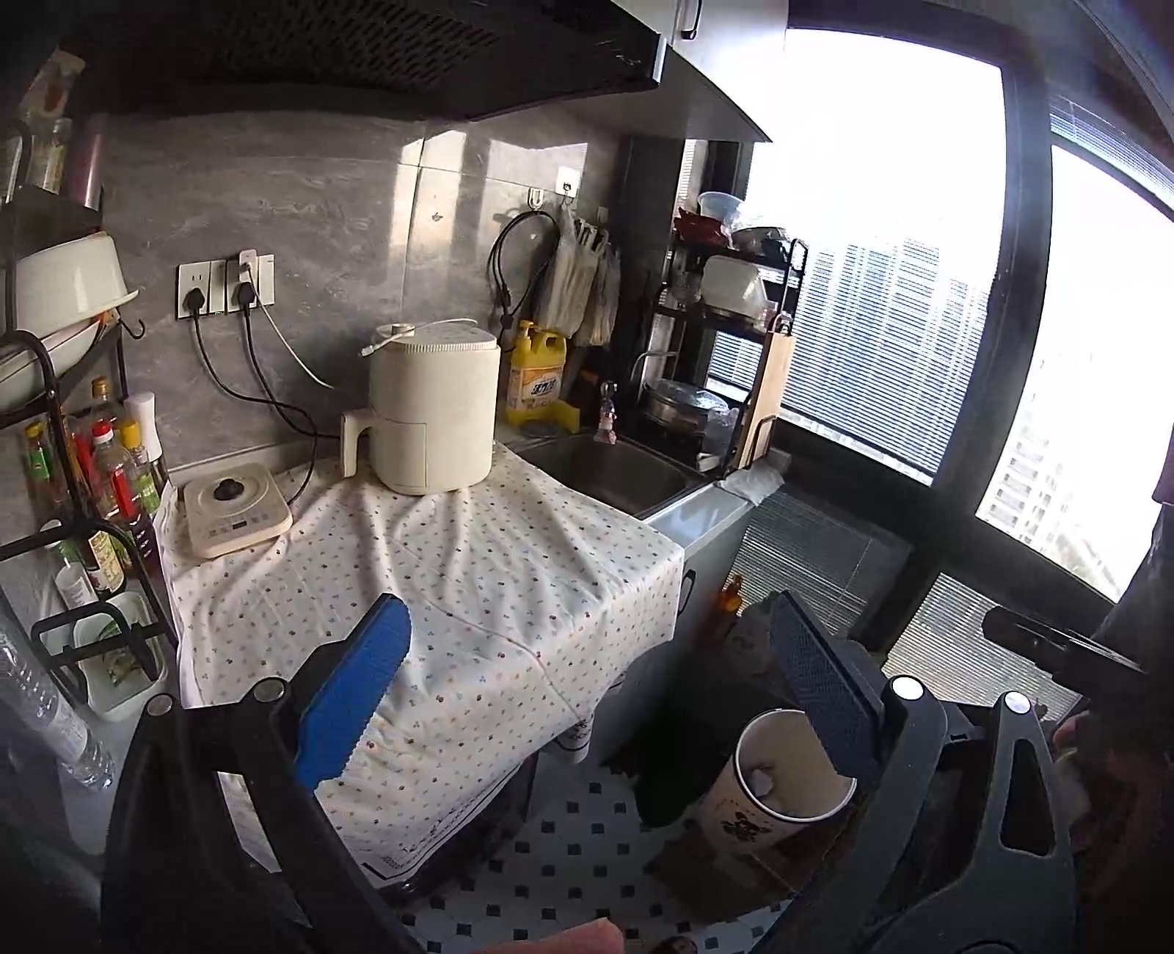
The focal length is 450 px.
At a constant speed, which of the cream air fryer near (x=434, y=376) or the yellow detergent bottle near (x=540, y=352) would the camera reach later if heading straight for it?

the yellow detergent bottle

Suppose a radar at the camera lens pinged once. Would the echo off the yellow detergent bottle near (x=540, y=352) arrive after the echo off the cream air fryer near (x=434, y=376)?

yes

